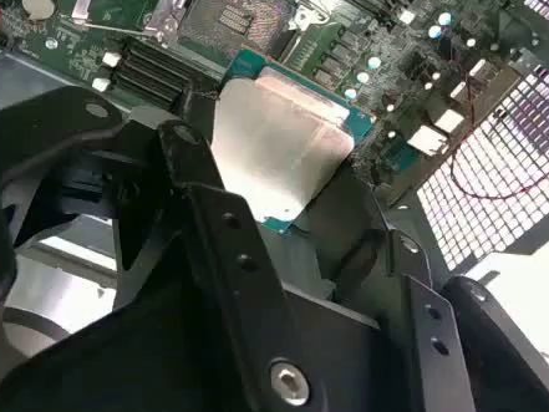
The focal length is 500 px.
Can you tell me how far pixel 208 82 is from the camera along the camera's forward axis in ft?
1.08

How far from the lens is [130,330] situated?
0.218 feet

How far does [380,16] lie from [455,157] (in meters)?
0.10

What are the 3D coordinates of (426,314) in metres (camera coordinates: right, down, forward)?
(0.028, 0.020, 0.095)

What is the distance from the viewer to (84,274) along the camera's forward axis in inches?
9.24

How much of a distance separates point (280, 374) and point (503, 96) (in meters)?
0.30

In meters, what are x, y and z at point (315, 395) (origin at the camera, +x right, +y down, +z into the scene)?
(0.005, 0.024, 0.064)

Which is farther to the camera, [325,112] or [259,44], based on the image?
[259,44]

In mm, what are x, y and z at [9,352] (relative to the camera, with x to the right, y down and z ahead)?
(-33, 18, 60)

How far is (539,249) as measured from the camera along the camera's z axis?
23.3cm

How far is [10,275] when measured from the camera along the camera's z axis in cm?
6.0

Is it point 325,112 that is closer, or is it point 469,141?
point 325,112

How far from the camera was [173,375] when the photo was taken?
0.212ft

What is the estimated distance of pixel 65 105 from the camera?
0.307 feet

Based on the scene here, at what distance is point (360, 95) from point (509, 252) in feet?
0.48

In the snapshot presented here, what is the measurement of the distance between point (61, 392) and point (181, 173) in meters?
0.05

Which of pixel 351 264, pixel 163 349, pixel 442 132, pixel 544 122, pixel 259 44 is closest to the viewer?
pixel 163 349

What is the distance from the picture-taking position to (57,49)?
31.3cm

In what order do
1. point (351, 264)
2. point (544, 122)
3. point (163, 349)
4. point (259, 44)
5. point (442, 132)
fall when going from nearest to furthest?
point (163, 349) → point (351, 264) → point (544, 122) → point (259, 44) → point (442, 132)

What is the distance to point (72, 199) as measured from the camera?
98 mm

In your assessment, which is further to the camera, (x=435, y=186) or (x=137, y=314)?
(x=435, y=186)

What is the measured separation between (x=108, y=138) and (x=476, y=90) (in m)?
0.29

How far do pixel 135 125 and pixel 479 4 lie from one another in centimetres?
27.4
